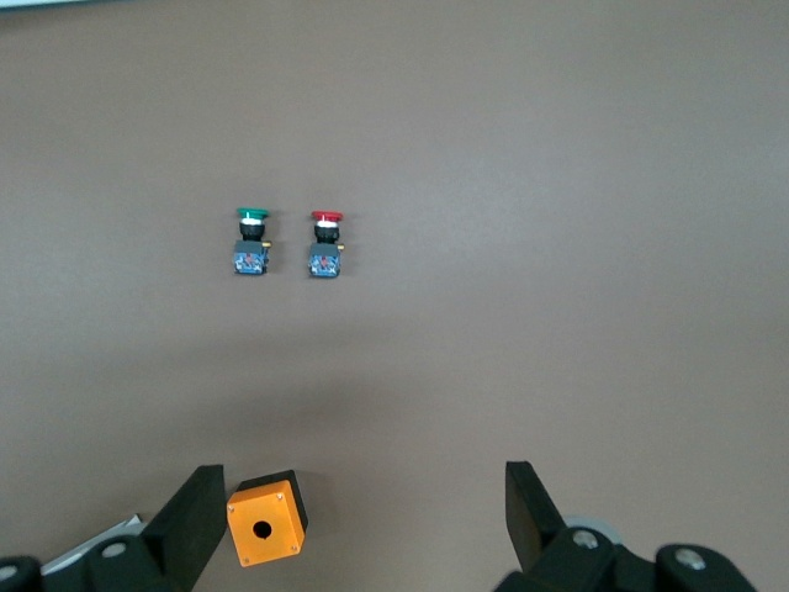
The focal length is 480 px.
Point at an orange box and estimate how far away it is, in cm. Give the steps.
Location: (266, 517)
Opposite edges: (257, 479), (277, 558)
Size in pixels = sqrt((277 - 257)^2 + (558 - 479)^2) = 81 px
Real size ≈ 9.5 cm
Distance = focal length * real size / size in pixels = 480 * 9.5 / 81 = 56.3 cm
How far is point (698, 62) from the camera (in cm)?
58.2
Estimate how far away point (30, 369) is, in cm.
59.8
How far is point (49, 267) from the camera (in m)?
0.589
